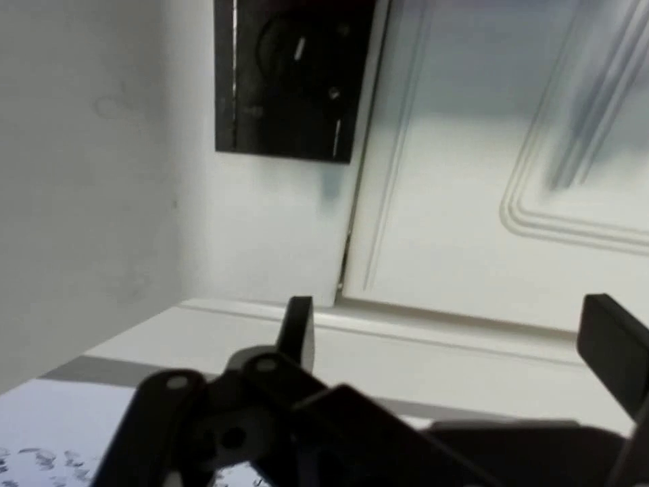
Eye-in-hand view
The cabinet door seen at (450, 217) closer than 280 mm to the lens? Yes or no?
Yes
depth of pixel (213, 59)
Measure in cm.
About 16.5 cm.
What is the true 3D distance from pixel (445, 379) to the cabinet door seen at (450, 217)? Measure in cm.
About 11.0 cm.
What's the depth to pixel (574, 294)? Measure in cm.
It's 23.2 cm away.
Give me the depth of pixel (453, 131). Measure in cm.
I'd say 19.0 cm.
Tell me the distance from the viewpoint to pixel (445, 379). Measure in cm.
27.6 cm from the camera.
